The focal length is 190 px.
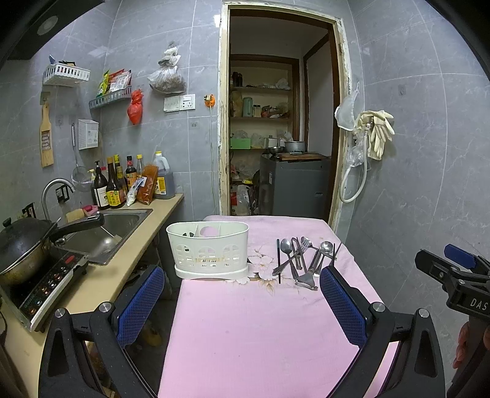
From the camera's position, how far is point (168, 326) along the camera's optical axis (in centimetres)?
95.9

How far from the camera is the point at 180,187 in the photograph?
1.01 metres

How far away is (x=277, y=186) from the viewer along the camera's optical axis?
139.2cm

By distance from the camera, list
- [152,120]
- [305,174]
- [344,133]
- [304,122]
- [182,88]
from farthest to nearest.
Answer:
[304,122] → [305,174] → [344,133] → [152,120] → [182,88]

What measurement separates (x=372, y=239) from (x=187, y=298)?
3.257 ft

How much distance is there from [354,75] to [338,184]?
0.72 m

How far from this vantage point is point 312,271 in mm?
452

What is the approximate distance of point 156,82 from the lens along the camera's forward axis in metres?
0.68

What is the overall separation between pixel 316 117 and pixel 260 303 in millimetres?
1819

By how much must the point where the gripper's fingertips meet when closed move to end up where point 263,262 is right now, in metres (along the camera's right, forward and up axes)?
(0.057, 0.368, -0.100)

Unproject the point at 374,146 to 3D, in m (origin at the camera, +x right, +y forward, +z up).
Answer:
(0.653, 0.712, 0.329)

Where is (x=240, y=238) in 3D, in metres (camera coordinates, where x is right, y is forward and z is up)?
(-0.004, 0.404, -0.054)

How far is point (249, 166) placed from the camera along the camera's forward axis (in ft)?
7.23

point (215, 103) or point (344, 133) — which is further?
point (344, 133)

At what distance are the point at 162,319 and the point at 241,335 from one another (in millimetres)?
987

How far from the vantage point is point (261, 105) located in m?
2.01

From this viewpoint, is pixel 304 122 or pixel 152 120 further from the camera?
pixel 304 122

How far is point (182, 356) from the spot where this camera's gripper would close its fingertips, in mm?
265

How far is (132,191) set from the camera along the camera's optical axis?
0.86 m

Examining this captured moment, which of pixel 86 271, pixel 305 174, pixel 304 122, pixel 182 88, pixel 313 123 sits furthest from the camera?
pixel 304 122

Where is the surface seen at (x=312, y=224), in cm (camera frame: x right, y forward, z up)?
(27.2, 69.4, -4.7)

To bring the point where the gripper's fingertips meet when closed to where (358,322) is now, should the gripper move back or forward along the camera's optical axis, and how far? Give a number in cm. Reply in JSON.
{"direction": "back", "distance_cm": 7.0}

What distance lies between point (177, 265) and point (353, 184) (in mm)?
1058

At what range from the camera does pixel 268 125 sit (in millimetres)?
2126

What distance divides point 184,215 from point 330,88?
1512mm

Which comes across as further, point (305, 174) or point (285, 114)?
point (285, 114)

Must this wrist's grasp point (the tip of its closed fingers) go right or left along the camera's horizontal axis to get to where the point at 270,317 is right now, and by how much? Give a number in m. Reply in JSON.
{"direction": "right", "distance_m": 0.058}
